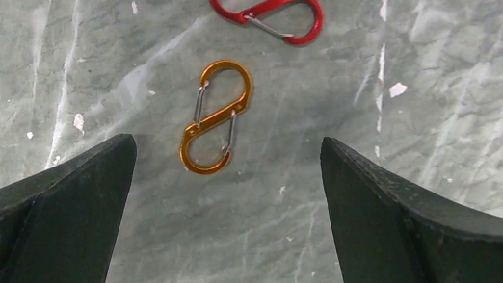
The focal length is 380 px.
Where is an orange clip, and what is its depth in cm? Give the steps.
Pixel: (200, 126)
Edge pixels: (199, 174), (233, 60)
Apparent size = sqrt((233 - 199)^2 + (174 - 60)^2) = 119 px
Real size ≈ 5.3 cm
Depth = focal length * real size / apparent size = 380 * 5.3 / 119 = 16.9 cm
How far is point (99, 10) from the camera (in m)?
0.149
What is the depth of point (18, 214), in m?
0.078
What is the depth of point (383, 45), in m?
0.175
